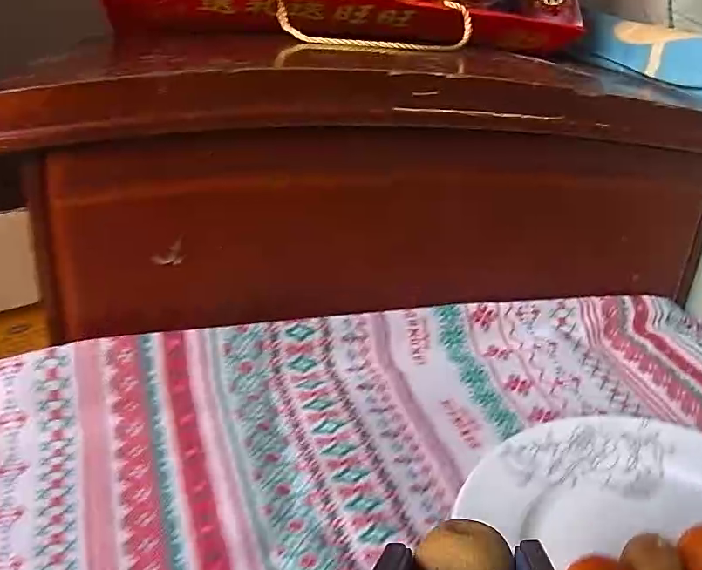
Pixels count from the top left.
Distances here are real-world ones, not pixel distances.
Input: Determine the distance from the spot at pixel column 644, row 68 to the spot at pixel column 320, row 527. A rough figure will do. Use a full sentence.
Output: Taking depth into account, the spot at pixel column 644, row 68 and the spot at pixel column 320, row 527 are 49 cm apart.
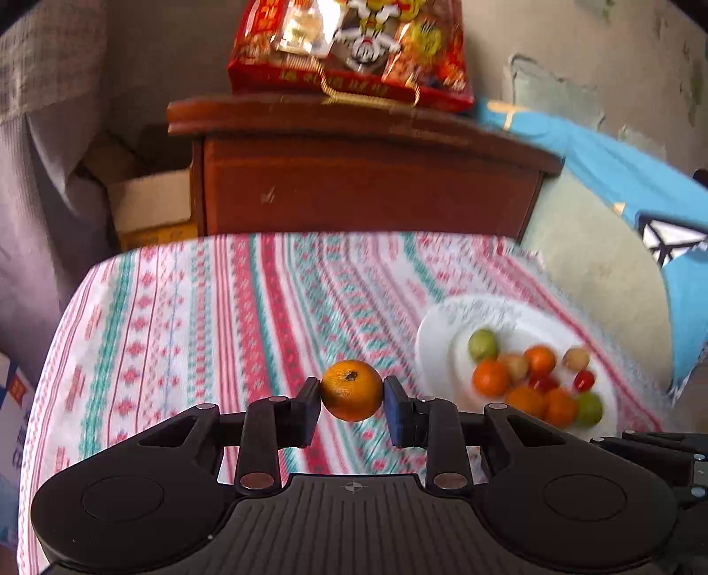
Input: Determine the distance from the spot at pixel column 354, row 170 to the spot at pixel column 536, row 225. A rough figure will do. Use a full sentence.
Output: Taking depth into account, the spot at pixel column 354, row 170 and the spot at pixel column 536, row 225 are 32 cm apart.
